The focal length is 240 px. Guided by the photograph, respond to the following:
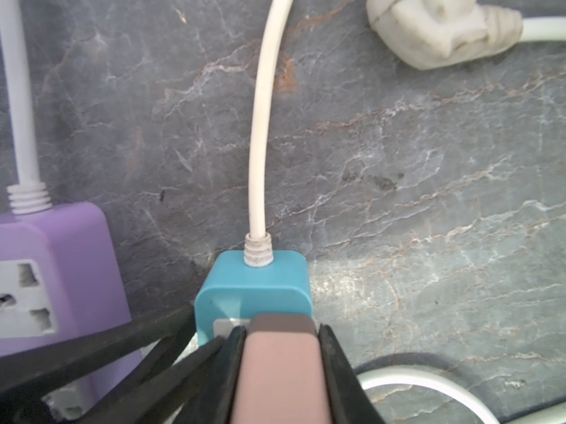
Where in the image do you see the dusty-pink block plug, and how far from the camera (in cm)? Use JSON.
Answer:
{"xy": [282, 375], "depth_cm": 7.1}

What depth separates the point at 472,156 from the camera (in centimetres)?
11.1

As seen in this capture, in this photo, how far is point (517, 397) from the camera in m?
0.146

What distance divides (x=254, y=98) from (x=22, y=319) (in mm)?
133

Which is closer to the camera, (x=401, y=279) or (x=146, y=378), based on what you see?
(x=146, y=378)

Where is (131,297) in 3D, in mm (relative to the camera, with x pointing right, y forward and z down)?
(-85, 133, 45)

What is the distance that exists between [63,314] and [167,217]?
5.5 cm

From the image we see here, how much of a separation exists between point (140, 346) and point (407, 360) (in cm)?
13.9

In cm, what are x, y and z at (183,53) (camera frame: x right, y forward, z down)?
(-4.4, 10.2, -6.5)

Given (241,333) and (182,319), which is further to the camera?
(182,319)

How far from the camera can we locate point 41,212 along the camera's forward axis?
10.4 cm

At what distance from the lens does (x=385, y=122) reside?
108 millimetres

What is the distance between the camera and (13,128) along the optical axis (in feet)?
0.325

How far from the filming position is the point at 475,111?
0.106m

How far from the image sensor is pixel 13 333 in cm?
10.3

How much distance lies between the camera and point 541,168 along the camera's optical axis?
0.367ft

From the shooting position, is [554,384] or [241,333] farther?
[554,384]

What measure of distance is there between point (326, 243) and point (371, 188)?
3.3 centimetres
